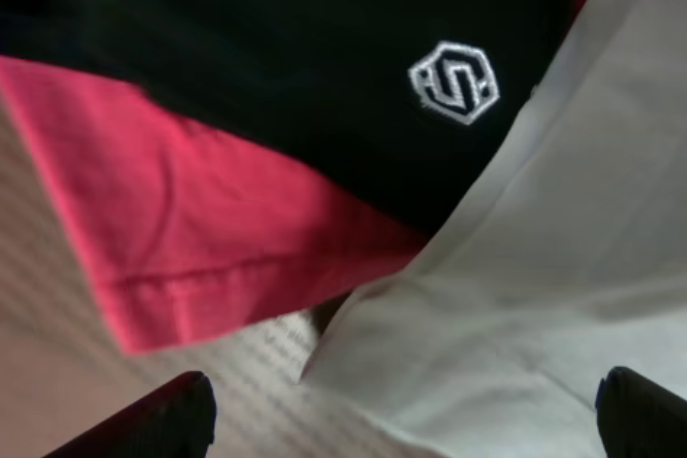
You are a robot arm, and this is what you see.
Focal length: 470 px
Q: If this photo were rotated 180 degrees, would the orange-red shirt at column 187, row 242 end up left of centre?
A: No.
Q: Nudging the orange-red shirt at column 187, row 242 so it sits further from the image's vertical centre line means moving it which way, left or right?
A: Left.
